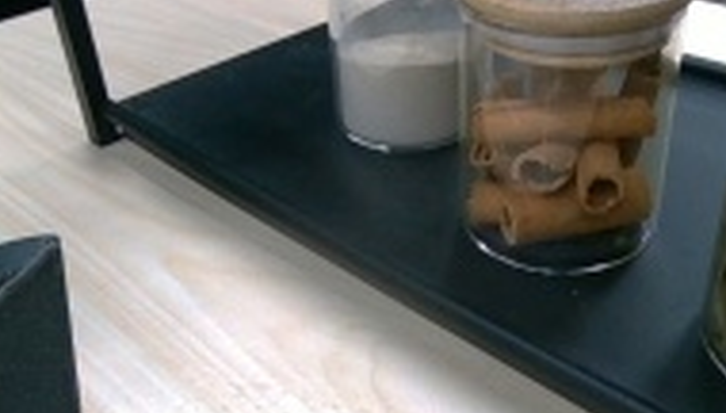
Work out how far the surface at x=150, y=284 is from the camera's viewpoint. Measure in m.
0.284 metres

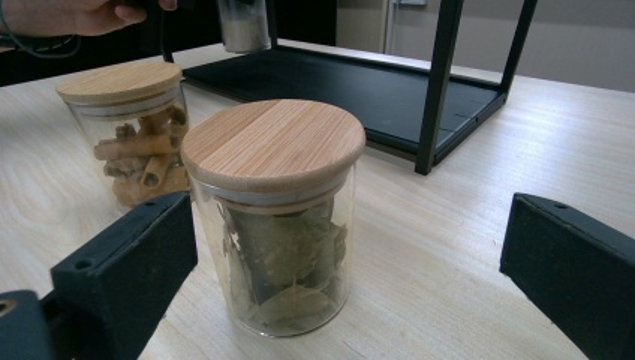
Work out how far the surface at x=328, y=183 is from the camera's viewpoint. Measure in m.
0.103 metres

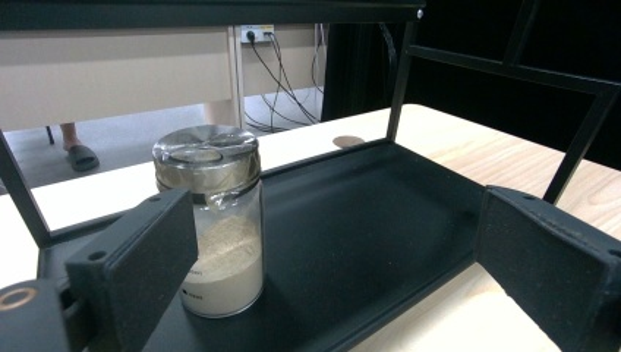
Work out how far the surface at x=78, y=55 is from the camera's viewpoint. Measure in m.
1.233 metres

